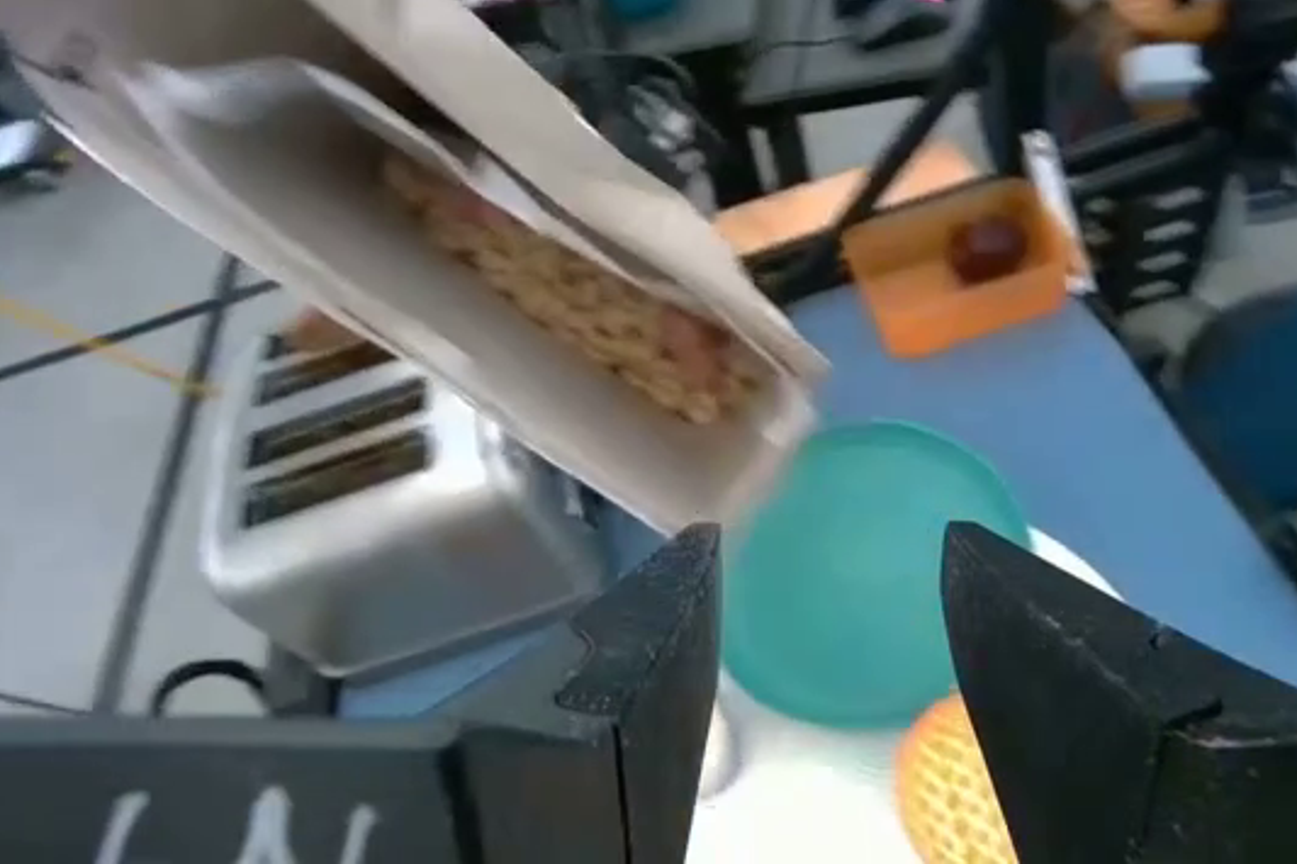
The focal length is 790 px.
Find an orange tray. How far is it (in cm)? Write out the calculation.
Pixel: (935, 312)
Opposite edges: (862, 299), (1062, 229)
Size in pixels = sqrt((1062 - 862)^2 + (299 - 229)^2) = 212 px
True size: about 19.9 cm
Depth = focal length * true size / size in pixels = 790 * 19.9 / 212 = 74.2 cm
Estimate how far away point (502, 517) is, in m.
0.546
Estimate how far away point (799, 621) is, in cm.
61.6
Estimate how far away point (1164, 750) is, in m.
0.058
